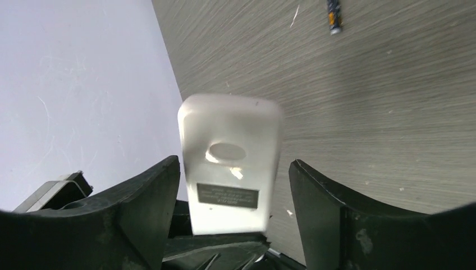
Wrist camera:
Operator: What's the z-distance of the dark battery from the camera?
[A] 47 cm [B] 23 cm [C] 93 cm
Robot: [B] 23 cm
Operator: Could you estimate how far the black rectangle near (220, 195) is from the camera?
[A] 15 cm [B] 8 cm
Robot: [A] 15 cm
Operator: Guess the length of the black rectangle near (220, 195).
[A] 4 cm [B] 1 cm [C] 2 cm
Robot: [A] 4 cm
